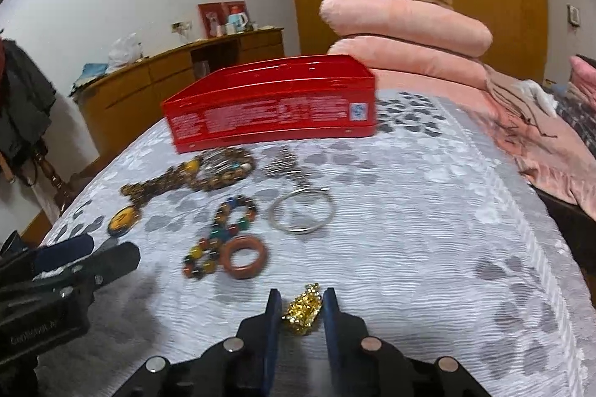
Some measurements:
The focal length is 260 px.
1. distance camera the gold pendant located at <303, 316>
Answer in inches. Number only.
4.6
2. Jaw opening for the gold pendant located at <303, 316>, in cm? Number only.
1.4
